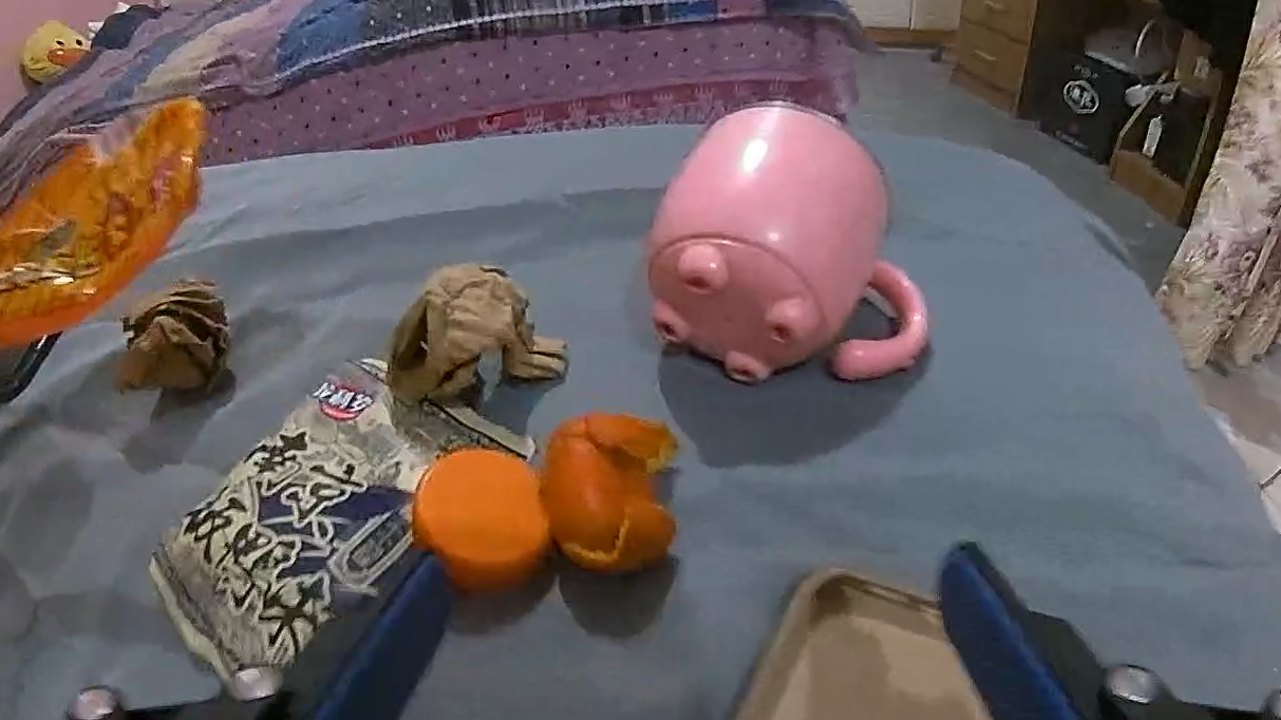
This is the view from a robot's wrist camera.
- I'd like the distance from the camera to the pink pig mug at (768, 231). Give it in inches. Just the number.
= 7.4
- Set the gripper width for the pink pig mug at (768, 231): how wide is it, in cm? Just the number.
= 7.9
